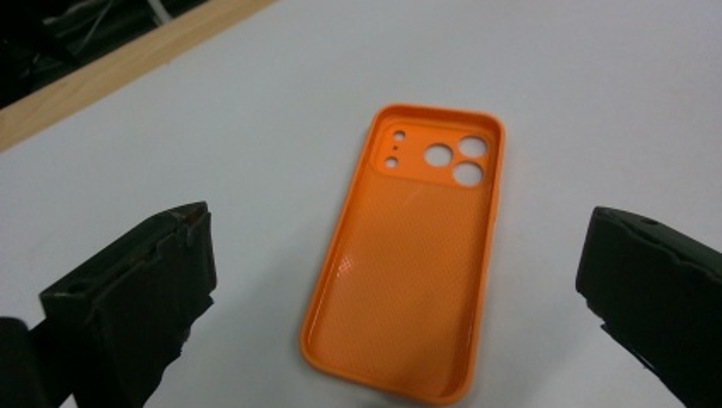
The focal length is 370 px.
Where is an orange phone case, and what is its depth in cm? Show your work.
Position in the image: (389, 332)
Edges: (332, 239), (487, 263)
Span in the image = √((487 - 332)² + (263 - 239)²) = 157 px
Real span ≈ 7.5 cm
Depth = focal length · real span / span in the image = 370 · 7.5 / 157 = 17.7 cm
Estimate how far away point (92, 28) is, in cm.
156.6
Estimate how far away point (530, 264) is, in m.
0.18
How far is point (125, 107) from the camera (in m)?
0.28
